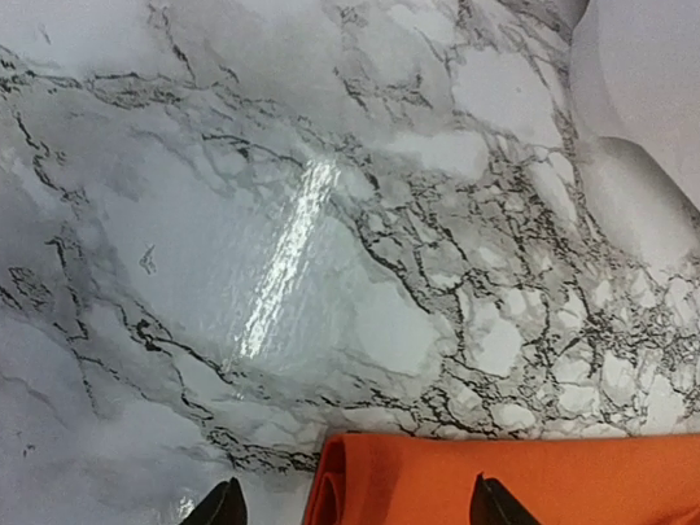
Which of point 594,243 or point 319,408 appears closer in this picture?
point 319,408

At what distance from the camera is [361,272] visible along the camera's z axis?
0.132 meters

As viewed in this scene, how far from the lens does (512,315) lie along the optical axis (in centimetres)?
15.6

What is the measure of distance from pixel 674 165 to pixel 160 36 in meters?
0.211

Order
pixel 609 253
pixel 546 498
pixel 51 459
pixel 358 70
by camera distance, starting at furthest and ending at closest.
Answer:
pixel 609 253, pixel 546 498, pixel 358 70, pixel 51 459

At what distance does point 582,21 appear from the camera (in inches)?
6.54

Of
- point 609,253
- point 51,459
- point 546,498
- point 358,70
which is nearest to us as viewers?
point 51,459

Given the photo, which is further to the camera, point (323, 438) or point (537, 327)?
point (537, 327)

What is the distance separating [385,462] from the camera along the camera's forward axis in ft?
0.418

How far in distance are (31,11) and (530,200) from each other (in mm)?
186

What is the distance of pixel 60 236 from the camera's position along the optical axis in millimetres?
99

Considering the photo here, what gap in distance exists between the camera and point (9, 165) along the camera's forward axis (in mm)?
93

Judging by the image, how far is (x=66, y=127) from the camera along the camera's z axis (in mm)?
99

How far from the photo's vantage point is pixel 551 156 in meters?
0.165

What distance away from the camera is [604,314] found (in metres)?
0.179

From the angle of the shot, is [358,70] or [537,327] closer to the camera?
[358,70]

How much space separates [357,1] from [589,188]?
0.126m

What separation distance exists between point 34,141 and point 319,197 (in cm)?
8.5

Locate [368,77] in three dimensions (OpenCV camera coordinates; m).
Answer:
(0.006, -0.060, 0.134)

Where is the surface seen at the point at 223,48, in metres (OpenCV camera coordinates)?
(-0.037, -0.064, 0.116)

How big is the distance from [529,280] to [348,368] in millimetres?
80

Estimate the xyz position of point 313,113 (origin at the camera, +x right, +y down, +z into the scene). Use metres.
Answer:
(-0.011, -0.045, 0.126)

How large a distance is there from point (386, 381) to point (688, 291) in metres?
0.219
